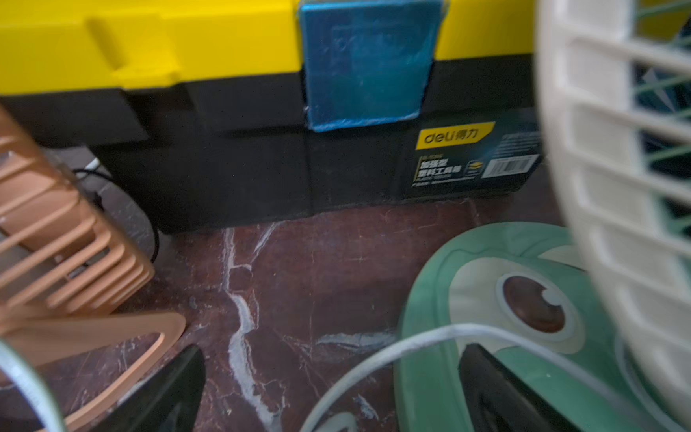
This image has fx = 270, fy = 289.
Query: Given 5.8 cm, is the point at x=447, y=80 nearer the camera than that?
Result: No
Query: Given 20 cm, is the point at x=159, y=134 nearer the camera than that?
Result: Yes
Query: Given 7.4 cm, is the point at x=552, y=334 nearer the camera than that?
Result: No
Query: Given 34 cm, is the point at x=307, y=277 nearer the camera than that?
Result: Yes
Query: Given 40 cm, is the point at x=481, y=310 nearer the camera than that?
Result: Yes
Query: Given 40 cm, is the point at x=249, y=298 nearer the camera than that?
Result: Yes
